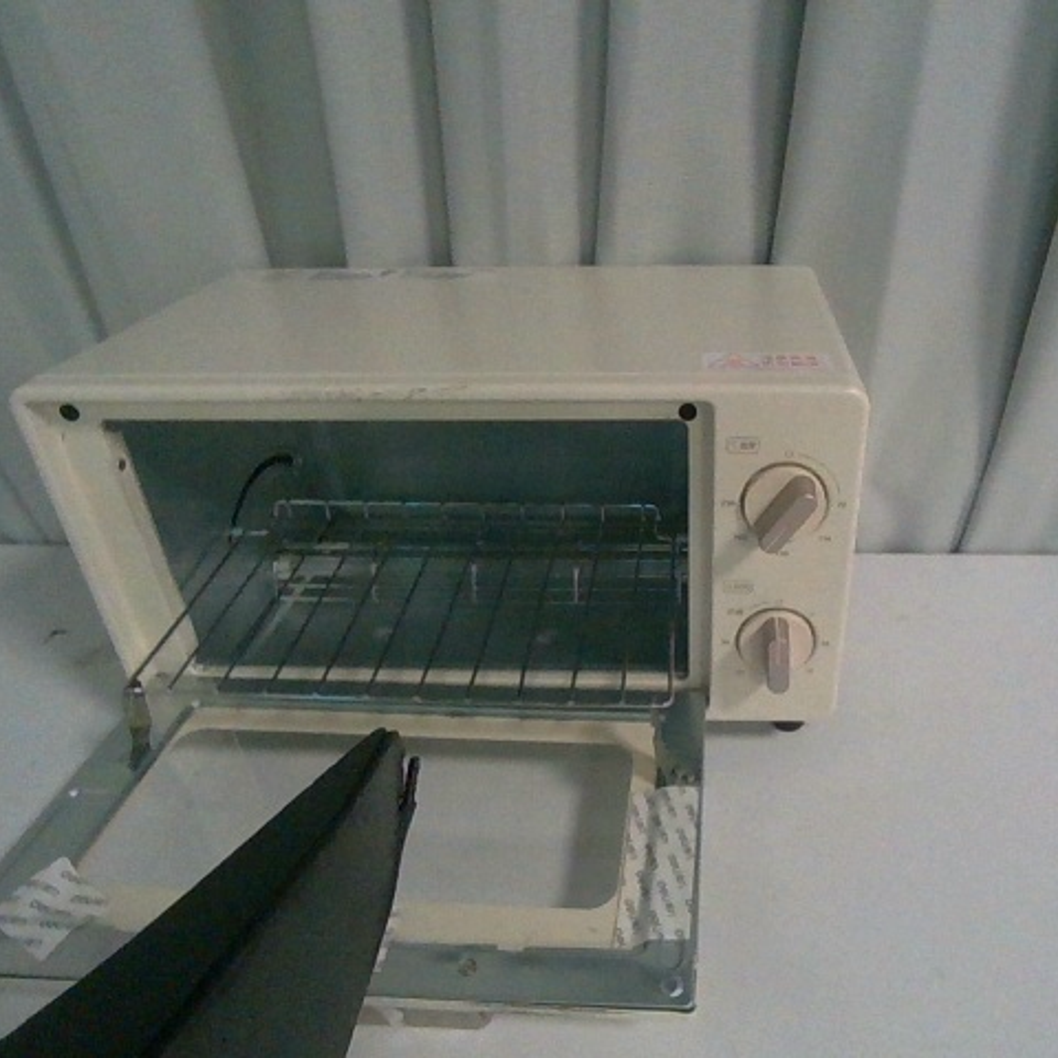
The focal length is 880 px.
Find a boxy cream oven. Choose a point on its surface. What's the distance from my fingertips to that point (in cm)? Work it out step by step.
Where the fingertips would meet: at (723, 736), depth ≈ 10.0 cm
Boxy cream oven: at (516, 519), depth ≈ 57.2 cm
Ahead = object depth − fingertip depth = 57.2 − 10.0 = 47.2 cm
Right of the fingertips ≈ -9.7 cm
Down from the fingertips ≈ -3.6 cm
Distance = √(ahead² + right² + down²) = √(47.2² + (-9.7)² + (-3.6)²) = 48.3 cm
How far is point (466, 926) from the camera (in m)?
0.37
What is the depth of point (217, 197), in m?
0.51
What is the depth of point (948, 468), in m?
0.60
